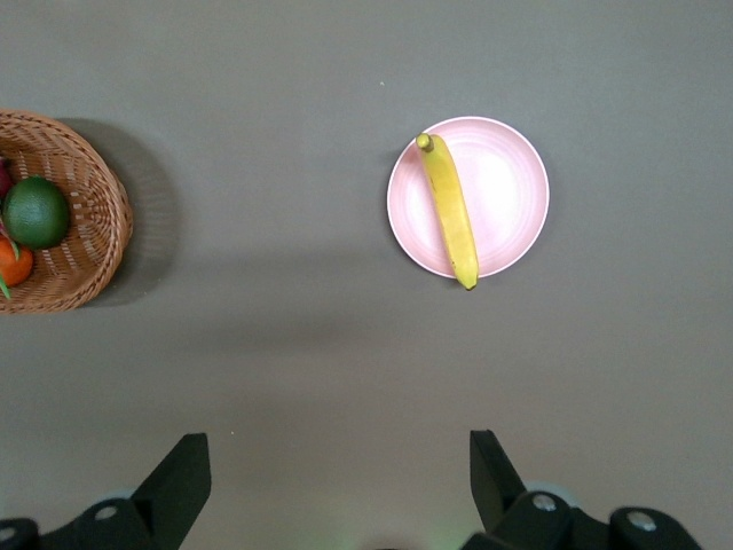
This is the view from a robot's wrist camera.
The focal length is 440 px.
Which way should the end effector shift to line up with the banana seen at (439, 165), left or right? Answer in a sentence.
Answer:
To grasp the banana, the jaws have to slide right.
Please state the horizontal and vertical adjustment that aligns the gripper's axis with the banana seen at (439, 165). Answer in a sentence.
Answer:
The in-plane displacement from the gripper axis to the banana seen at (439, 165) amounts to 0.092 m right and 0.145 m up.
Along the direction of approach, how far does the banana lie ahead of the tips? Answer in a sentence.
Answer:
Depth-wise, along the approach, the banana lies in front of the fingers by 0.352 m.
